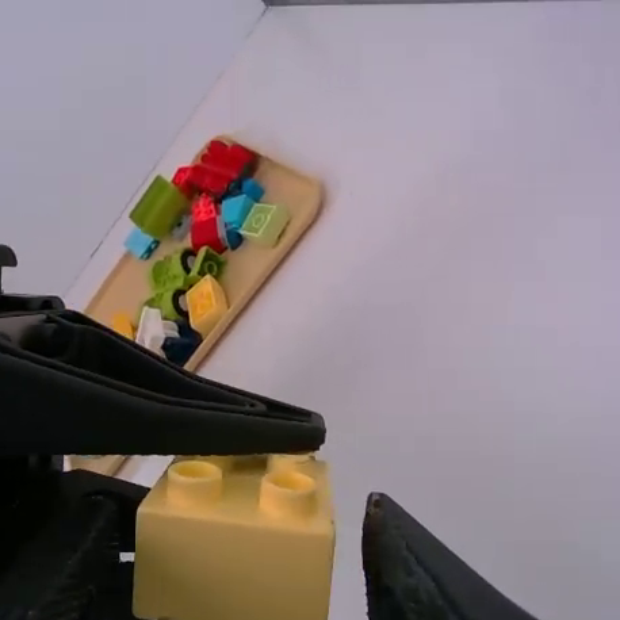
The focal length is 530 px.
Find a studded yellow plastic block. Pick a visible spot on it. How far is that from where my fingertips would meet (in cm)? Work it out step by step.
Where the fingertips would meet: at (238, 525), depth ~ 9.5 cm
Studded yellow plastic block: at (233, 562), depth ~ 8.5 cm
Ahead = object depth - fingertip depth = 8.5 - 9.5 = -1.0 cm
Right of the fingertips ~ -0.1 cm
Down from the fingertips ~ 0.2 cm
Total distance = sqrt(ahead**2 + right**2 + down**2) = sqrt((-1.0)**2 + (-0.1)**2 + 0.2**2) = 1.0 cm
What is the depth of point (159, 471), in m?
0.467
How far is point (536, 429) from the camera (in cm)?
26.7
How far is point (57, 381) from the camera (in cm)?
9.2
